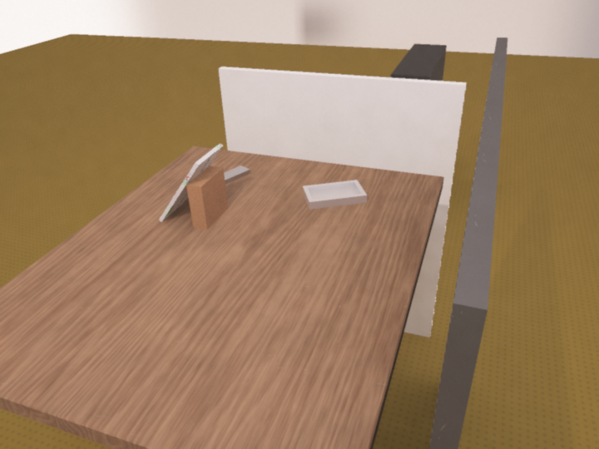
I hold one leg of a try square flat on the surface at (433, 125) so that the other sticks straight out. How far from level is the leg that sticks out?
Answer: 0 deg
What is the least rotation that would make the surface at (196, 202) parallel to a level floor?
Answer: 90 deg
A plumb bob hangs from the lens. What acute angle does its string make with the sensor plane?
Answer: 31 deg
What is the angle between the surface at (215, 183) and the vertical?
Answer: 0 deg
